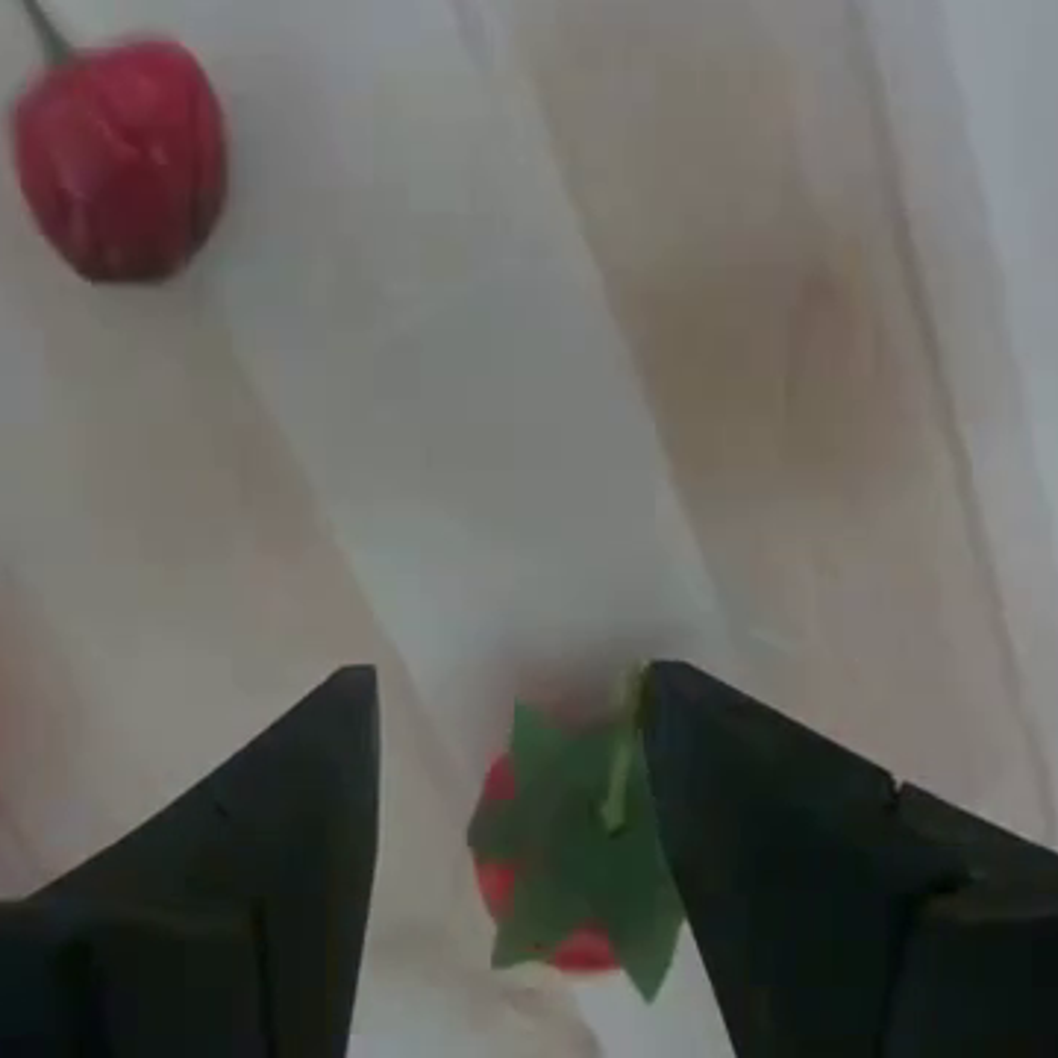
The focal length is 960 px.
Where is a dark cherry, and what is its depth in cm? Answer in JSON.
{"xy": [116, 157], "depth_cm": 9.5}
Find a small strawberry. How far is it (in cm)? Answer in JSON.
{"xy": [574, 853], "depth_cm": 11.8}
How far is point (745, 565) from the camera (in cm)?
12.8
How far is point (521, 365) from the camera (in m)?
0.119
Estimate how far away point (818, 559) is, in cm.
12.8
